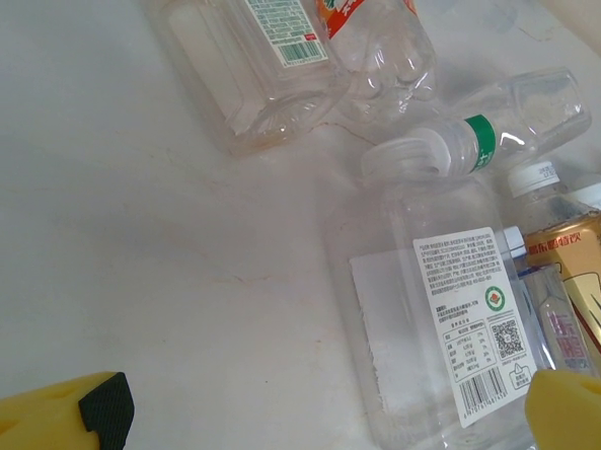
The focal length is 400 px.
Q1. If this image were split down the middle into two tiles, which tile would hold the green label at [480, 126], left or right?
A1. right

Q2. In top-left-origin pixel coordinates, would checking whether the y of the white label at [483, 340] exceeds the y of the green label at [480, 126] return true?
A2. yes

